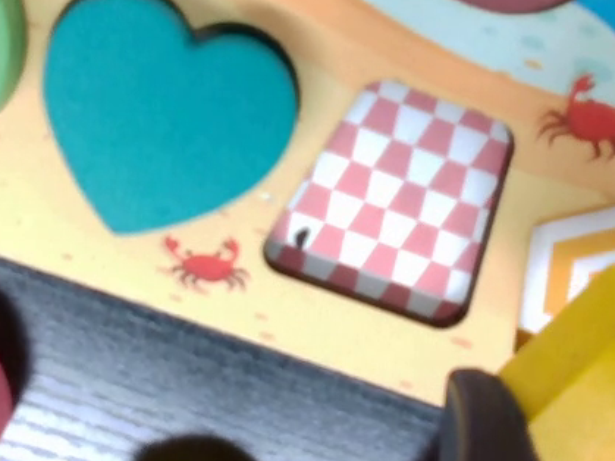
Give me the range from the camera to the pink checkered cut-out. Answer in centimetres.

I'd estimate 14.0 cm.

Estimate the pink checkered cut-out's real width, not how big it looks in the image. Answer in centimetres.

Roughly 3.0 cm.

